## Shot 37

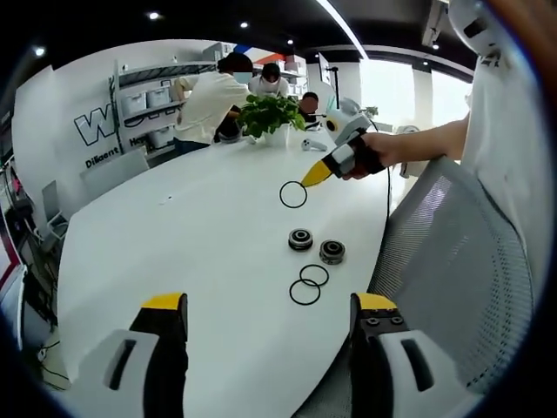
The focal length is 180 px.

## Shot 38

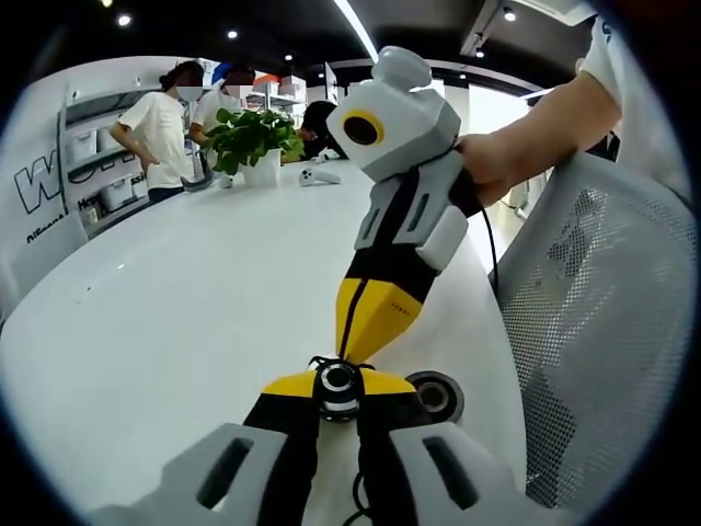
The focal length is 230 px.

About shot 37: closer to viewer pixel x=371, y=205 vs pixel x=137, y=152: Pixel x=371, y=205.
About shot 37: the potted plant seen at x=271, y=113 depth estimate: 829 millimetres.
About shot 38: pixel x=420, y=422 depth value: 61 millimetres.
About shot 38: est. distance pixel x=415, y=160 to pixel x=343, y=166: 1075 millimetres.
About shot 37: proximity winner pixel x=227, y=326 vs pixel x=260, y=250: Pixel x=227, y=326.
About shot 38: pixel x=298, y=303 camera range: 211 millimetres.
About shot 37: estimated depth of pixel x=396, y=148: 260 millimetres.
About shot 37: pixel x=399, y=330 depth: 57 millimetres.
